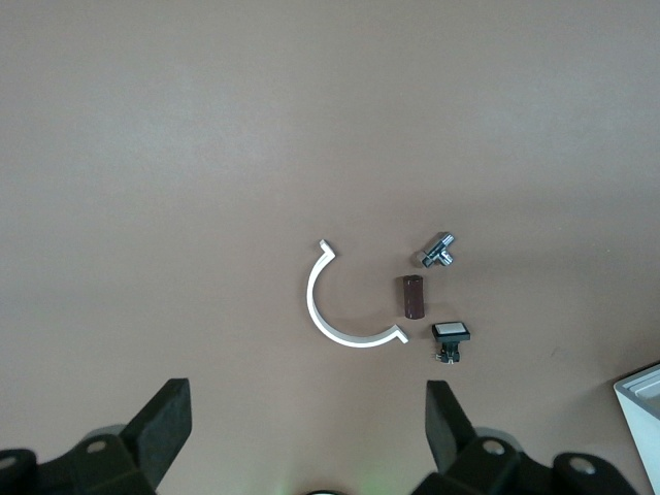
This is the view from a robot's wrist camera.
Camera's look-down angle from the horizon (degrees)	79
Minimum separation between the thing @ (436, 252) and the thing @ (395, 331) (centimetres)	9.4
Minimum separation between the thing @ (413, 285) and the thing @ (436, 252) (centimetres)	1.6
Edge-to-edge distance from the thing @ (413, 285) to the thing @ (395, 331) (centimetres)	2.0
